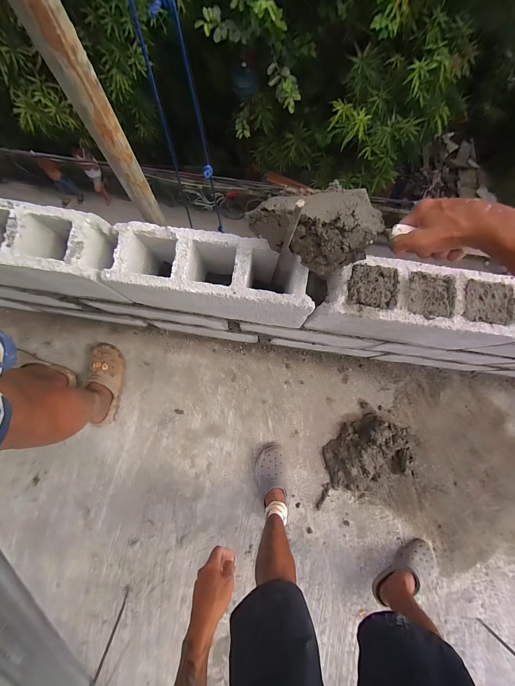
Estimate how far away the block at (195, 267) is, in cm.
56.2
